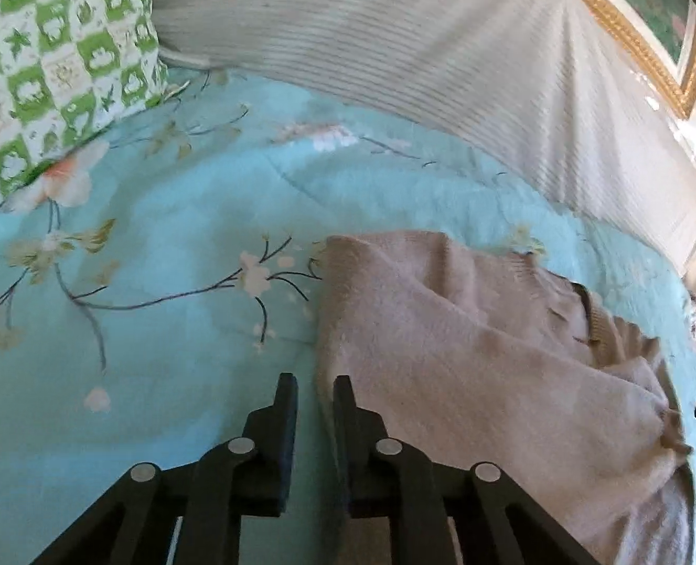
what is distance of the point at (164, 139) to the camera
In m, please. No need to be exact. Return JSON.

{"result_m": 0.23}

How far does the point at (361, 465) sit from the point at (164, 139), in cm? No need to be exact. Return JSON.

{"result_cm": 29}

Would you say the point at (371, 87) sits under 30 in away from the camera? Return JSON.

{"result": true}

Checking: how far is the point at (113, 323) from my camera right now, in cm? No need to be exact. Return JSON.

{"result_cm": 14}

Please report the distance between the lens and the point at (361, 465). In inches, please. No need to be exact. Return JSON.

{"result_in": 3}

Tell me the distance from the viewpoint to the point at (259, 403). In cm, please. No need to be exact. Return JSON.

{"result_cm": 14}

